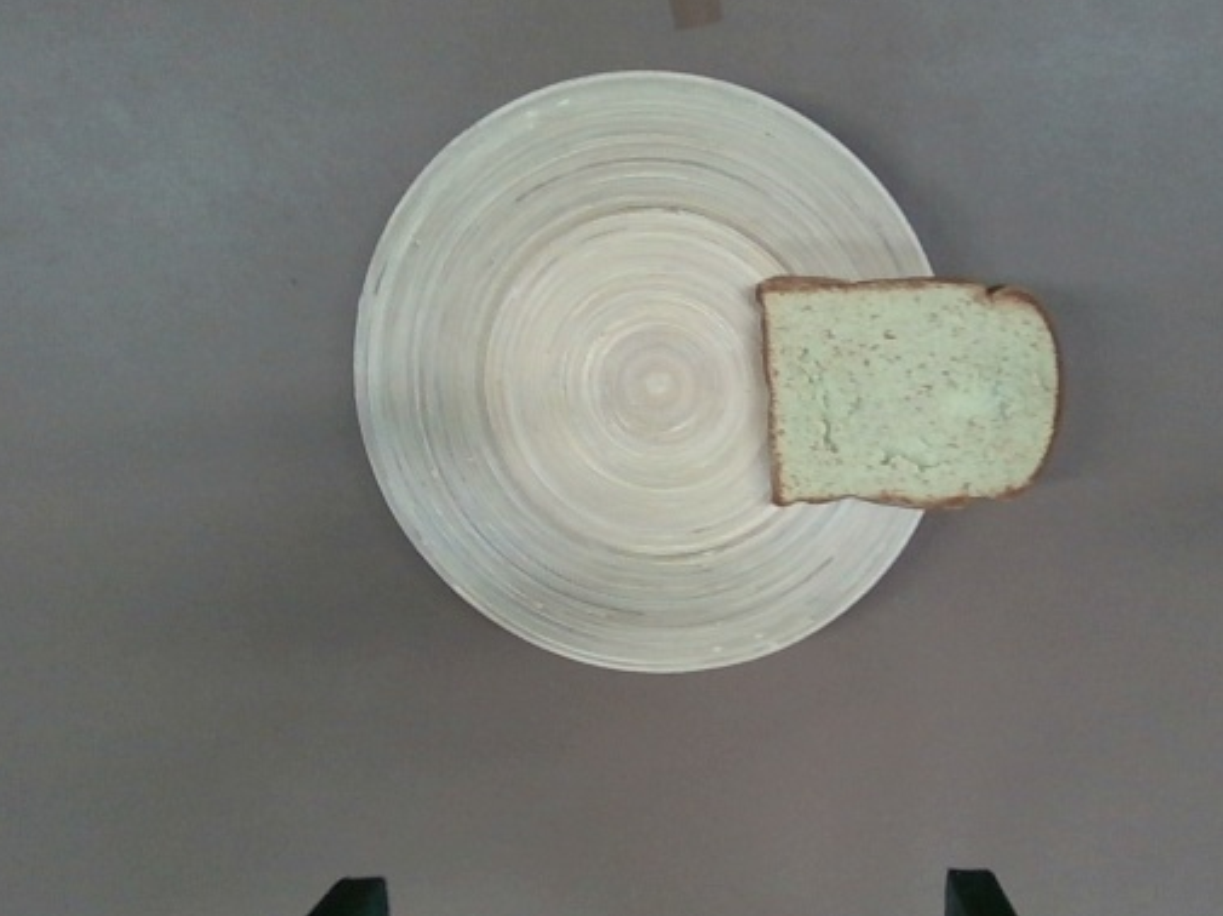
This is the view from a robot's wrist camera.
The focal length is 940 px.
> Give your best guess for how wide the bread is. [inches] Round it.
6in
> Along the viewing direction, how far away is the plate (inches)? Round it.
19in
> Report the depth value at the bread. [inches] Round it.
18in
